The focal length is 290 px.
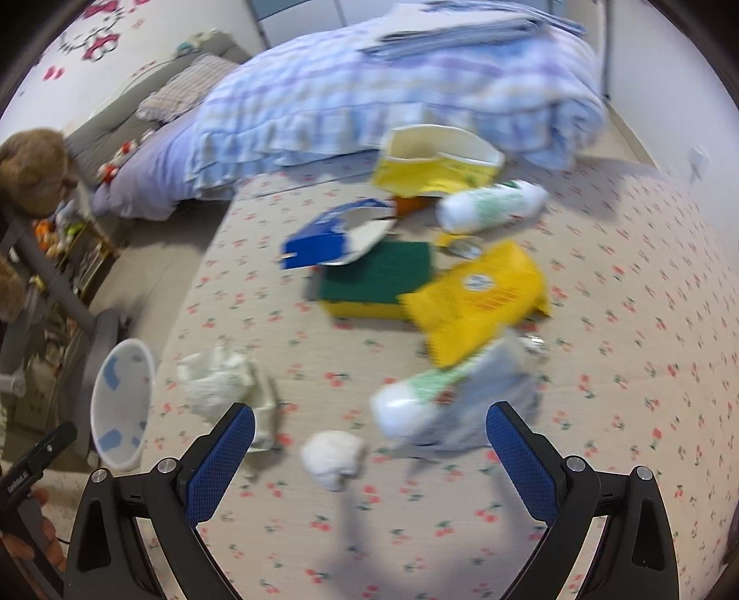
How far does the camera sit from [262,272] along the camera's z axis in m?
0.281

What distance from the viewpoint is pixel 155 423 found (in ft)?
0.741

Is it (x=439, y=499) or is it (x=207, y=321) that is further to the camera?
(x=207, y=321)

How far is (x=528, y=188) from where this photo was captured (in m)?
0.217

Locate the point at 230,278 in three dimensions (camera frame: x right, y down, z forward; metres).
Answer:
(-0.159, -0.053, 0.290)

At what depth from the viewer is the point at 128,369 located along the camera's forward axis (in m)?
0.327

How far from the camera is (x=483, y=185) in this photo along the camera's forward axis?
254mm

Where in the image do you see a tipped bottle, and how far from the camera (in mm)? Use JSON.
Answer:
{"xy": [416, 397], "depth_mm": 159}

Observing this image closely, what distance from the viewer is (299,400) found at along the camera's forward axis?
0.689ft

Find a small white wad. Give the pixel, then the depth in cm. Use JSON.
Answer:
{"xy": [334, 457], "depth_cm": 16.6}

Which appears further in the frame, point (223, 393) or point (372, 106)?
point (372, 106)

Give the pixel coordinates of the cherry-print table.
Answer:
(624, 323)

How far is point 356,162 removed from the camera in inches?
12.68

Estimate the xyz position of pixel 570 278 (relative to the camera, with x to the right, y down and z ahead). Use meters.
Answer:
(0.175, -0.041, 0.205)

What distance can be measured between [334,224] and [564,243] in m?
0.215

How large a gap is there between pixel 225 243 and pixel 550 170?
0.428 meters

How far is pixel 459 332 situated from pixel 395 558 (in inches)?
6.23

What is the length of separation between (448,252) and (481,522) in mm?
219

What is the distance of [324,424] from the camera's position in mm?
198

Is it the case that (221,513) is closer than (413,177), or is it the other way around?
(221,513)
